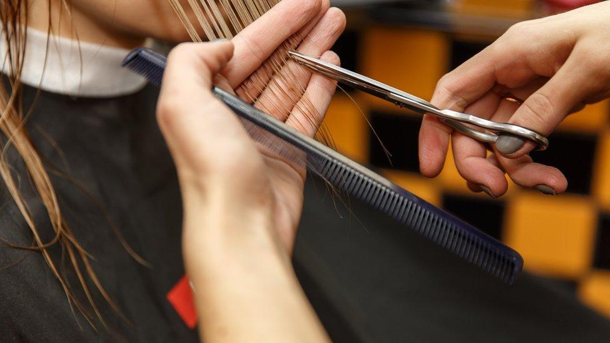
<question>How much length does the fine-tooth comb at 357,179 have? (in inches)</question>
<answer>7.8 in</answer>
<question>How far back from the lens is the scissors? (in inches)</question>
<answer>15.0 in</answer>
<question>Report the depth value at the fine-tooth comb at 357,179. (in inches)</question>
<answer>13.5 in</answer>
